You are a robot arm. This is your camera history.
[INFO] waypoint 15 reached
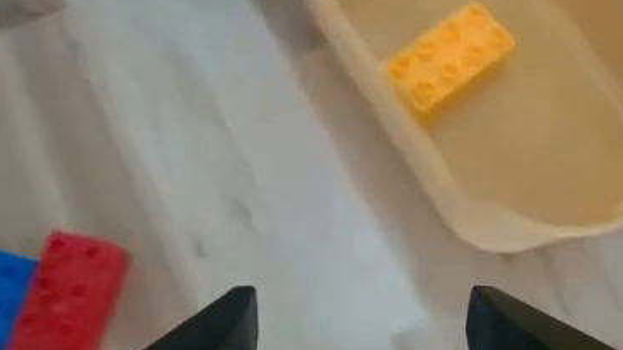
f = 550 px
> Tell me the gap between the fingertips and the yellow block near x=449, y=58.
The straight-line distance between the gripper tips and the yellow block near x=449, y=58 is 19.0 cm.
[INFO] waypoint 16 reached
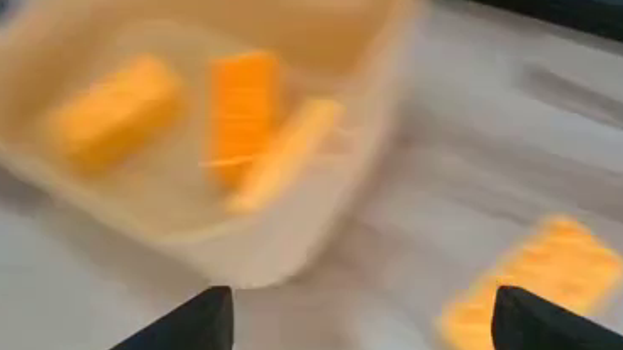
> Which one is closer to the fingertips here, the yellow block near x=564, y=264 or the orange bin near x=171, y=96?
Between the yellow block near x=564, y=264 and the orange bin near x=171, y=96, the end effector is closest to the yellow block.
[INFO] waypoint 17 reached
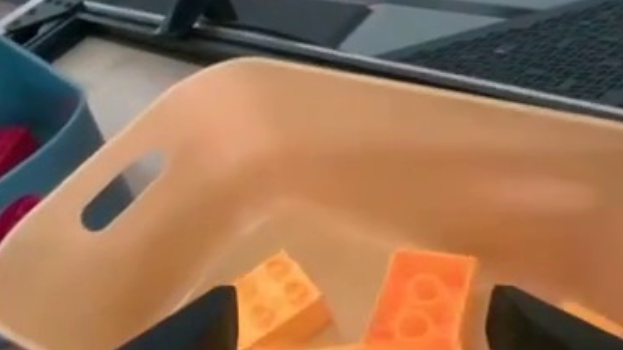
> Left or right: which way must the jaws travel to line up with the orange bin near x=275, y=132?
Aligning the TCP with the orange bin near x=275, y=132 requires a shift to the left.
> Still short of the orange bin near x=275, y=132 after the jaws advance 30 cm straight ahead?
No.
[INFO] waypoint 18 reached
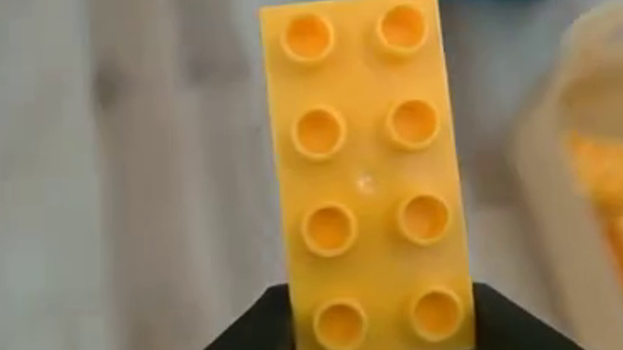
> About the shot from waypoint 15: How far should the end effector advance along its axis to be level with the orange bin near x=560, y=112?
The along-axis distance from the fingertips to the orange bin near x=560, y=112 works out to 18.1 cm.
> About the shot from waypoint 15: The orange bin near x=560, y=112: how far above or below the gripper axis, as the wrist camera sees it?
The end-effector-frame vertical offset from the gripper line to the orange bin near x=560, y=112 comes out to 0.8 cm up.
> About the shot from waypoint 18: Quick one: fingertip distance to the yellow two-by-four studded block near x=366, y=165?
The distance from the fingertips to the yellow two-by-four studded block near x=366, y=165 is 3.2 cm.
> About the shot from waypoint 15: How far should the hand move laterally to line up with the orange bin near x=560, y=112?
Laterally, the orange bin near x=560, y=112 lies away from the gripper tips by 11.4 cm right.
